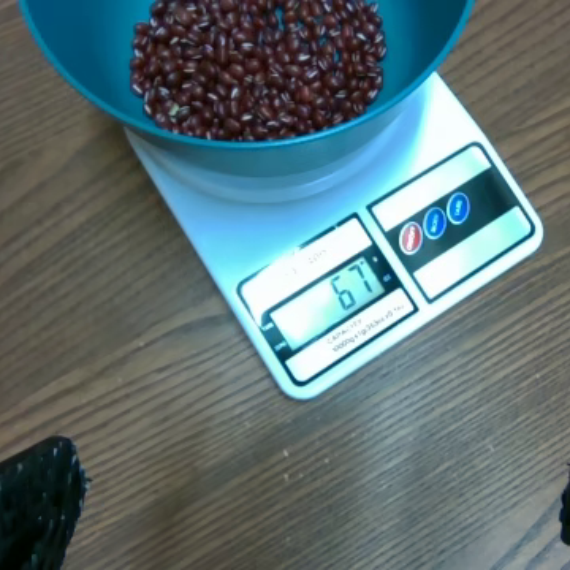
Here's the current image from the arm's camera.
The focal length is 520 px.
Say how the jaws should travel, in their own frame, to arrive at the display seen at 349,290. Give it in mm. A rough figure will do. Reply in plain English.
It's 7 millimeters right, 36 millimeters down and 145 millimeters forward.
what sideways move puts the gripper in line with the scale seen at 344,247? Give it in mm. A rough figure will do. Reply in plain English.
For the scale: 5 millimeters right.
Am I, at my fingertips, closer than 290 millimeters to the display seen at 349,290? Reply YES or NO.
YES
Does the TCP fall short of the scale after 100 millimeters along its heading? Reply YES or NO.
YES
